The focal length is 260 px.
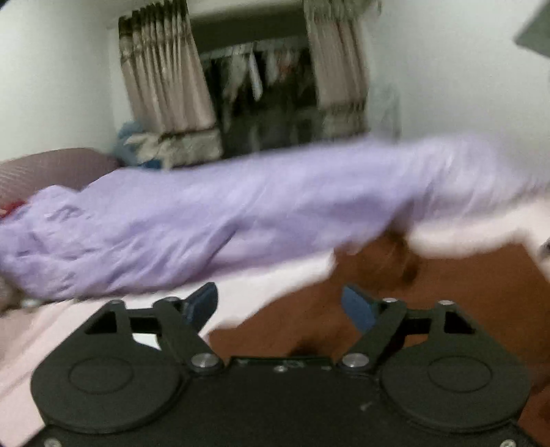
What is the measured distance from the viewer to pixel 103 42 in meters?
1.747

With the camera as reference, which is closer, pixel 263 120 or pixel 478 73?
pixel 478 73

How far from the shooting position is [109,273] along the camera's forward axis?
0.416 meters

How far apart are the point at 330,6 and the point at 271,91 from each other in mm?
1317

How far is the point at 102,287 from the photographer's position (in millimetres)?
407

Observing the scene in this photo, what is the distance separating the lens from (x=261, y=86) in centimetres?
276.6

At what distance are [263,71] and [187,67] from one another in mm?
1026

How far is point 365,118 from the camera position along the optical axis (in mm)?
2375

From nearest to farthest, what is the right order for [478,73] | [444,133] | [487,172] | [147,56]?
[487,172] → [478,73] → [444,133] → [147,56]

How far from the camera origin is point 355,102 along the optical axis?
2322 millimetres

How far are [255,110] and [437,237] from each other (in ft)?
9.916

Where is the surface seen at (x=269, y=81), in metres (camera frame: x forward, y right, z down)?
(2.788, -0.147, -1.736)

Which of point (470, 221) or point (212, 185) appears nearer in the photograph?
point (470, 221)

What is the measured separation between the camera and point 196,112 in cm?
215.2

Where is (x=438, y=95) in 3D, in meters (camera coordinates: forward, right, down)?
(1.516, 1.193, -0.980)

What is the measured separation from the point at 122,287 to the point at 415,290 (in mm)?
482

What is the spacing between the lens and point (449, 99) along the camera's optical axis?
4.639ft
